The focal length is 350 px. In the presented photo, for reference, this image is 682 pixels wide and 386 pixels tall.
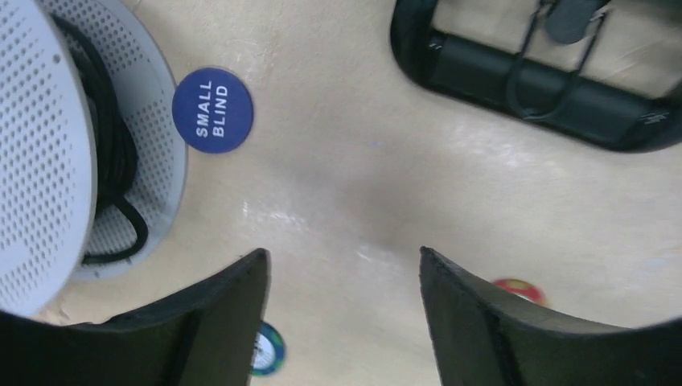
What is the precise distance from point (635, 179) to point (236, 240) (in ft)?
0.711

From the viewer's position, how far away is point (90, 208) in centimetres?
15.2

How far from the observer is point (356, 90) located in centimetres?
18.4

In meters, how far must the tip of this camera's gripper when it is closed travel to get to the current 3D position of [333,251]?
0.057

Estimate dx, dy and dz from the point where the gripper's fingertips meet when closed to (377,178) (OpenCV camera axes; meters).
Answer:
(0.018, -0.037, 0.043)

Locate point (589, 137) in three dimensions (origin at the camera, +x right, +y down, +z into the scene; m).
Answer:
(0.107, -0.027, 0.153)

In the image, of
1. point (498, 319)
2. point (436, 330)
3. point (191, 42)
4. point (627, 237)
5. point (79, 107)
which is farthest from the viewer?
point (191, 42)

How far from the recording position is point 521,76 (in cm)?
14.8

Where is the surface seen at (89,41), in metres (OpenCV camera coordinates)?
(-0.150, -0.091, 0.200)

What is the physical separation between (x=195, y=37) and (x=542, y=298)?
240mm

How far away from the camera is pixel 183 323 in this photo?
2.79 inches

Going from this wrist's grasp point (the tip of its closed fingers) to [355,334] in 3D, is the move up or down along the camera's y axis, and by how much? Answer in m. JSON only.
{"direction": "down", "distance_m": 0.057}

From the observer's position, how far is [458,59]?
0.152m

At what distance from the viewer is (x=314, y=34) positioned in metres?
0.183

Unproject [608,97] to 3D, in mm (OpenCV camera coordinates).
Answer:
(109, -42, 144)

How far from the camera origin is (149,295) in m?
0.237

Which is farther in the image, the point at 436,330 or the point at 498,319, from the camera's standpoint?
the point at 436,330

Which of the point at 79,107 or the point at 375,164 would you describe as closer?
the point at 79,107

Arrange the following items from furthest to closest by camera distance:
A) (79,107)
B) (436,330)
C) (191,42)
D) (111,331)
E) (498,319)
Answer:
(191,42) > (79,107) > (436,330) > (498,319) > (111,331)

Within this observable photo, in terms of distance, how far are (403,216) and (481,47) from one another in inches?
3.58

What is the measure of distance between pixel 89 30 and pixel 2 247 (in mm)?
128

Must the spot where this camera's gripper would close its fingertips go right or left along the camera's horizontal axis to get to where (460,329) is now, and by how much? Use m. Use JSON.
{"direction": "right", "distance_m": 0.033}

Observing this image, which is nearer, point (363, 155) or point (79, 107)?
point (79, 107)

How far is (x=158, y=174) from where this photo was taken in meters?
0.214

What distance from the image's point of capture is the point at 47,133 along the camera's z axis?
148mm

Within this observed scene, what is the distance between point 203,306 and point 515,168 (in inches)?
6.20

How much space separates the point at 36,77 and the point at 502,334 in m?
0.192
